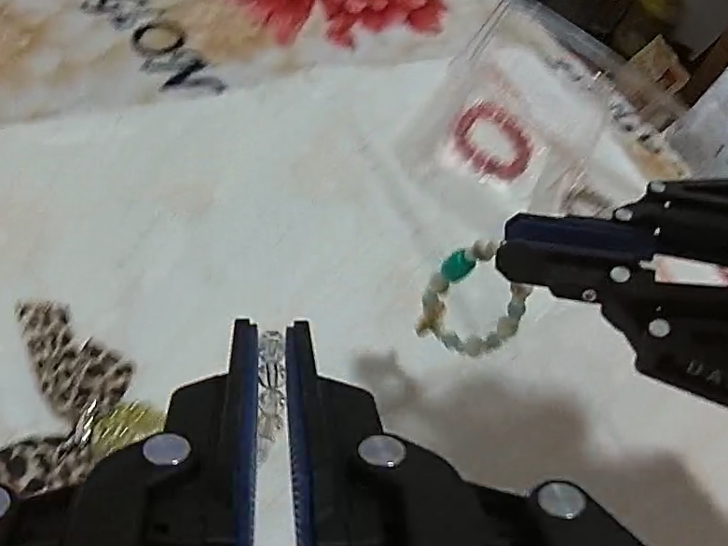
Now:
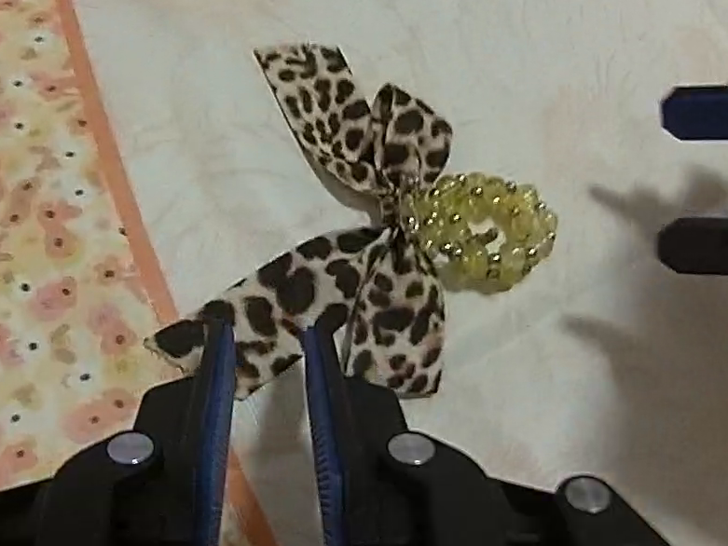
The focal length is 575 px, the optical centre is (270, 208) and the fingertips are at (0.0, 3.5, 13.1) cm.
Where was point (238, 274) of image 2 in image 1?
out of view
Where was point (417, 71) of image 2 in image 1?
[126, 321]
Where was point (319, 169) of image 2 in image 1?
[42, 391]
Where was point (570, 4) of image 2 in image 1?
[269, 260]
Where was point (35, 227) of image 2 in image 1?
out of view
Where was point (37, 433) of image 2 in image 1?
out of view
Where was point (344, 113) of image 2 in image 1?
[62, 355]
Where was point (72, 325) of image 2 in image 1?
out of view
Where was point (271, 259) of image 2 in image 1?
[5, 446]
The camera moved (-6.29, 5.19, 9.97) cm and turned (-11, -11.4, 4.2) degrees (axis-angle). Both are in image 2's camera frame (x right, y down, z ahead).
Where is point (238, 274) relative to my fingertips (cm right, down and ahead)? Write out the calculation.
Match in image 1: out of view, so can't triangulate
Depth ≈ 14.8 cm
Right of the camera = (x - centre x) × depth / focal length = (238 - 270) × 14.8 / 575 = -0.8 cm
Down from the camera = (y - centre y) × depth / focal length = (274 - 208) × 14.8 / 575 = 1.7 cm
Offset = (right, down, depth) - fingertips = (-0.8, 1.7, 14.8) - (0.0, 3.5, 13.1) = (-0.8, -1.8, 1.7) cm
Between the fingers? no
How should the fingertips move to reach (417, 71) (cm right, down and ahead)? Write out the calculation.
Match in image 1: (126, 321)
Lens distortion: too large to triangulate
Depth ≈ 18.4 cm
Right of the camera ≈ 4.9 cm
Down from the camera ≈ -4.6 cm
Offset = (right, down, depth) - fingertips = (4.9, -4.6, 18.4) - (0.0, 3.5, 13.1) = (4.9, -8.1, 5.3) cm
Between the fingers? no
